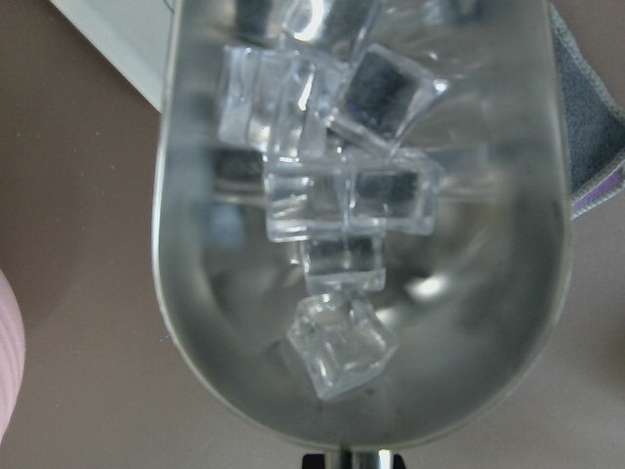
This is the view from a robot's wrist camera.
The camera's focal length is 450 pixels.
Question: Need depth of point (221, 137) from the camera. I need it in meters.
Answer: 0.155m

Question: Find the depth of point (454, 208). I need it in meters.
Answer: 0.168m

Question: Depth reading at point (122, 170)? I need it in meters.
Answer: 0.259m

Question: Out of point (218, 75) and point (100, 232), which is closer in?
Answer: point (218, 75)

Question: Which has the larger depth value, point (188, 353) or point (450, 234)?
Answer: point (450, 234)

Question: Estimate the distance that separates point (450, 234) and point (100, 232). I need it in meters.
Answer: 0.210m

